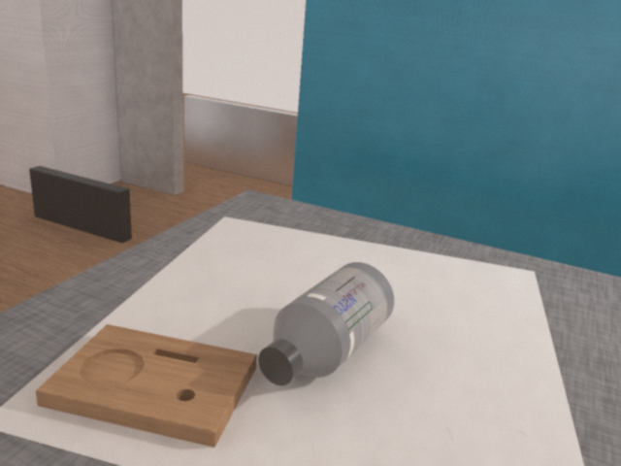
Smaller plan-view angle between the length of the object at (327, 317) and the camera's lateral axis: 58 degrees
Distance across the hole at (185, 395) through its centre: 13 mm
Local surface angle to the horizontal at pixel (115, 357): 1 degree
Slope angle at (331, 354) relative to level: 86 degrees
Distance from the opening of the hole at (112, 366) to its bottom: 4 mm
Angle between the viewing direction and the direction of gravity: 67 degrees
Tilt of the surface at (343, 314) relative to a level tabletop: 40 degrees
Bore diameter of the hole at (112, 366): 44 mm
